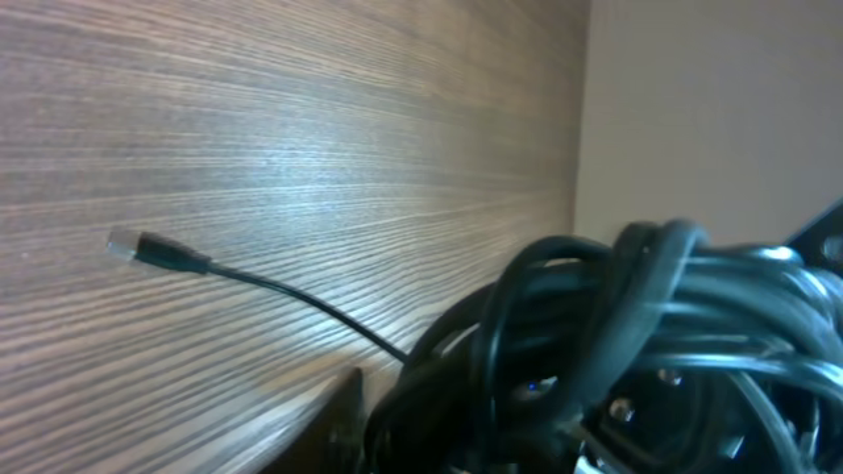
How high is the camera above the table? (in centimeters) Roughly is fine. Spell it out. Twenty-five centimetres.
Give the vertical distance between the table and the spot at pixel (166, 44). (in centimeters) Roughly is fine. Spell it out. Zero centimetres.
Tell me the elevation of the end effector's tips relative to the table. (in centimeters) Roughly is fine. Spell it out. Twenty centimetres.
